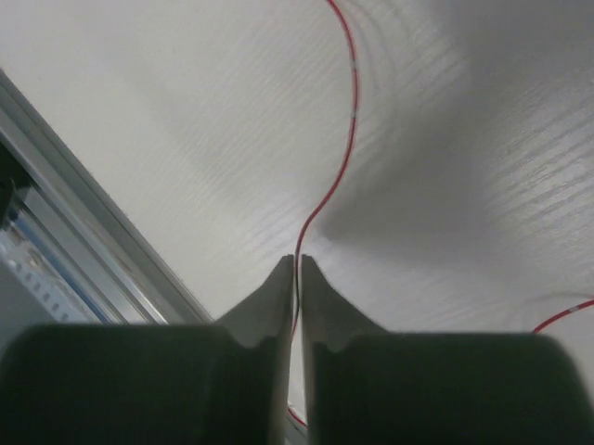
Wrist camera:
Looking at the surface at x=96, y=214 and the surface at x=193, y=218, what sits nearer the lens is the surface at x=193, y=218.
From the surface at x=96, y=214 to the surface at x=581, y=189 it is 9.4 inches.
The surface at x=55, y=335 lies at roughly 1.3 inches from the camera.
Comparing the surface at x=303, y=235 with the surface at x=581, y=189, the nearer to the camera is the surface at x=581, y=189.
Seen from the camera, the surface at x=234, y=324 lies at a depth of 3.1 inches.
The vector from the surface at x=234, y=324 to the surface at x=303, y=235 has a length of 3.3 inches.
